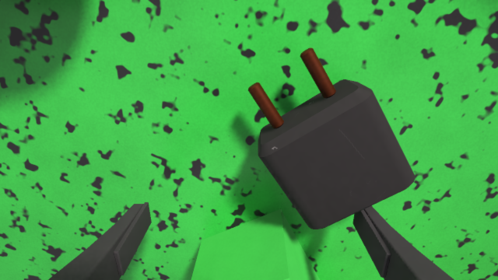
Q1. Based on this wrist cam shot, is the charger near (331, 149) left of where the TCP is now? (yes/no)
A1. no

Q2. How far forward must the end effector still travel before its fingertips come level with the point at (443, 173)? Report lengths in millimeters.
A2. 14

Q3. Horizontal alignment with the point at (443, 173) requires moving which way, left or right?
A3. right

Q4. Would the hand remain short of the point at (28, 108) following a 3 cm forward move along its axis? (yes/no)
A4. no

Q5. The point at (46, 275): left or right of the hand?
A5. left

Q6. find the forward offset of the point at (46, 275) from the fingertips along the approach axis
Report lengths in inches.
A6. 0.7

